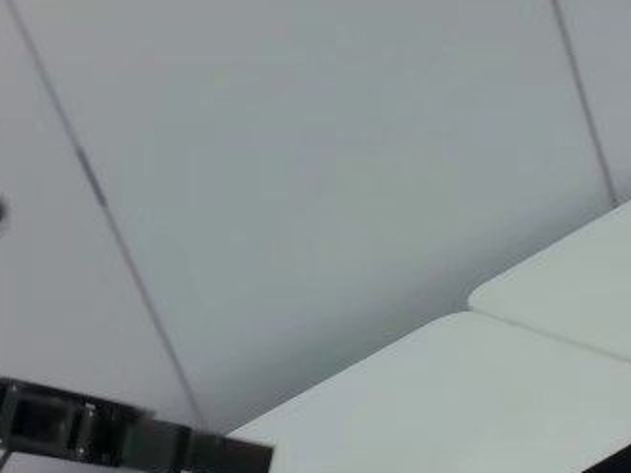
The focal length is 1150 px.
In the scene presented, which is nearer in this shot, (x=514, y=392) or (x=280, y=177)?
(x=514, y=392)

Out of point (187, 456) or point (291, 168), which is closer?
point (187, 456)

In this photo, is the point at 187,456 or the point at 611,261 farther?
the point at 611,261

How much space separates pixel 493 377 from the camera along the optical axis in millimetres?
753

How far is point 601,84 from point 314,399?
0.36 metres

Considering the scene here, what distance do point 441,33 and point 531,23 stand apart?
7.8 cm

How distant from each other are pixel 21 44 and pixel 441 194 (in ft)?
1.11

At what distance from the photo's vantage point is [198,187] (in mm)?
852

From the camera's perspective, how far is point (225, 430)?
896 millimetres

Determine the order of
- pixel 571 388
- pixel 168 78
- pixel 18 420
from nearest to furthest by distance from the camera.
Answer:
pixel 18 420 < pixel 571 388 < pixel 168 78

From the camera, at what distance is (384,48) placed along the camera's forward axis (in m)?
0.88

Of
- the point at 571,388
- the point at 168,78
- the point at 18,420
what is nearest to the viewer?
the point at 18,420

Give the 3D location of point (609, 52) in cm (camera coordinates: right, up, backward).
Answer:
(24.1, 15.1, -94.0)

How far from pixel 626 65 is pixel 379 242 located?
256 millimetres

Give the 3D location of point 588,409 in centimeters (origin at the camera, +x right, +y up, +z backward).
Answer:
(15.9, -10.1, -66.7)

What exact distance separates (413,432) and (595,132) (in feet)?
1.16

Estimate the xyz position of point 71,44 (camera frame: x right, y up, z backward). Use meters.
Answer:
(-0.168, 0.133, -0.803)

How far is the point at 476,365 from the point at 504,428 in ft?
0.32

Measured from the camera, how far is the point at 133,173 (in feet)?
2.74

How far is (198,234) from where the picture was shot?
33.84 inches

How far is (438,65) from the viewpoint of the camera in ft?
2.93

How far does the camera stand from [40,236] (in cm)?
82.4

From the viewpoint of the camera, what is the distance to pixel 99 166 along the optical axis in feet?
2.71
